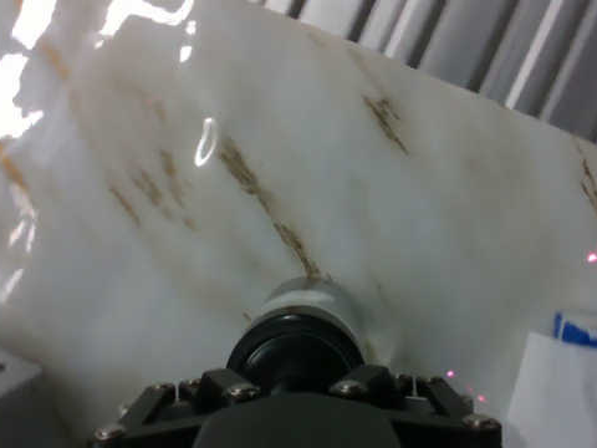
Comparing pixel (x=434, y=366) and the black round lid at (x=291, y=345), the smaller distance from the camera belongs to the black round lid at (x=291, y=345).
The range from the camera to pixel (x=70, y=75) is 36 cm.
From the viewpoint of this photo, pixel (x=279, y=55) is 35 cm away.
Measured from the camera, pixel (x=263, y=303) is 36 cm away.
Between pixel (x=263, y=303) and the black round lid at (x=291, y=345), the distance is 12 cm.
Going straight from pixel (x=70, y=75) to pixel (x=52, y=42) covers 2 cm.
